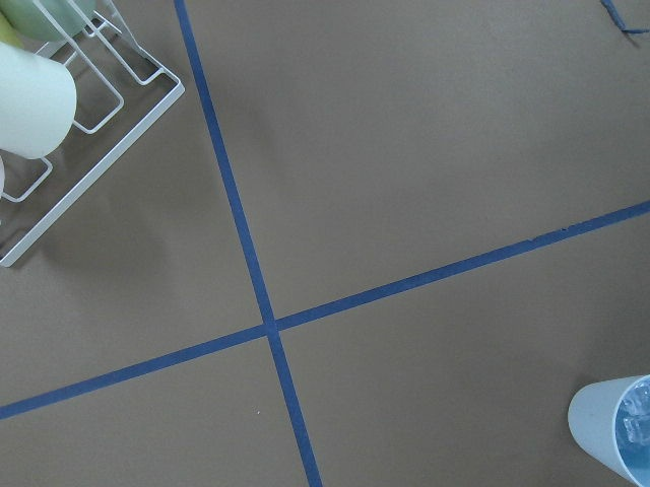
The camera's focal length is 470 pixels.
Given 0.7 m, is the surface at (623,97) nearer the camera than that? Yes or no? Yes
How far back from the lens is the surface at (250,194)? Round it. By my estimate, the surface at (250,194) is 0.42 m from the camera.
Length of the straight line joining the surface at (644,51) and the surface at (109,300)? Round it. Between the surface at (644,51) and the surface at (109,300), the distance is 0.54 m.
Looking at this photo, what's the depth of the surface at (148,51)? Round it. From where the picture was taken, the surface at (148,51) is about 0.46 m away.
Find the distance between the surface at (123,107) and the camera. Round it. The surface at (123,107) lies at roughly 0.44 m from the camera.
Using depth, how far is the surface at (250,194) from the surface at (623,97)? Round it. The surface at (250,194) and the surface at (623,97) are 0.35 m apart.
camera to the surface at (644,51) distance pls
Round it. By my estimate, the surface at (644,51) is 0.44 m from the camera.
